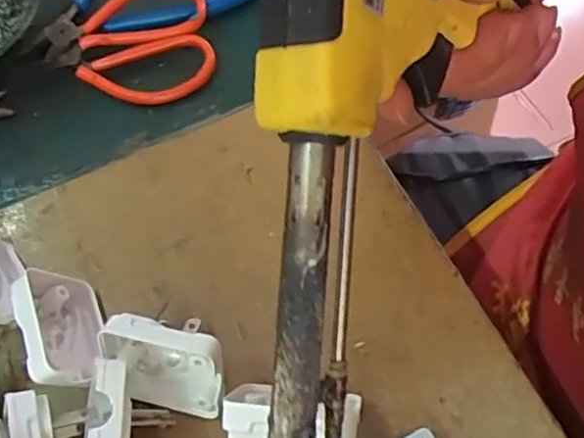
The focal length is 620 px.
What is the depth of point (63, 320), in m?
0.251
